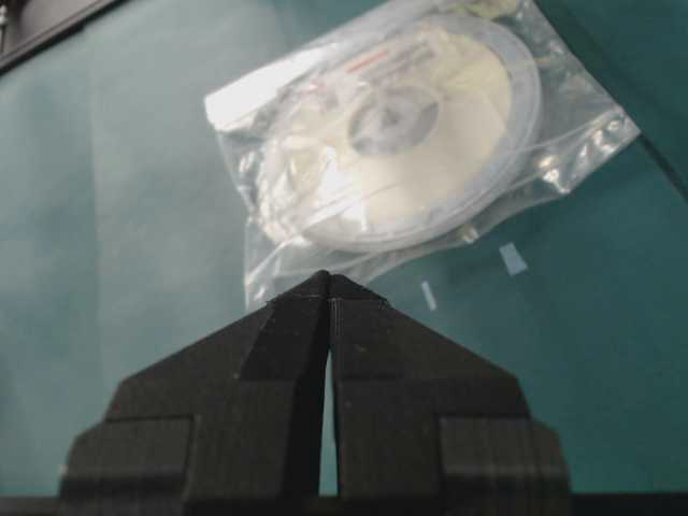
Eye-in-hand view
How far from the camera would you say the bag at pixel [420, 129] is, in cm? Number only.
42.1

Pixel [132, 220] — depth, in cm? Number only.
48.8

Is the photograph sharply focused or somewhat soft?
The photograph is somewhat soft and lacks fine detail.

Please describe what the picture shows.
The picture shows a clear plastic bag holding round, disc-like items on a dark green surface, with the dark jaws of a gripper in the foreground.

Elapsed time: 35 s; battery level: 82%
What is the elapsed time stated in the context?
The stated elapsed time is 35 s.

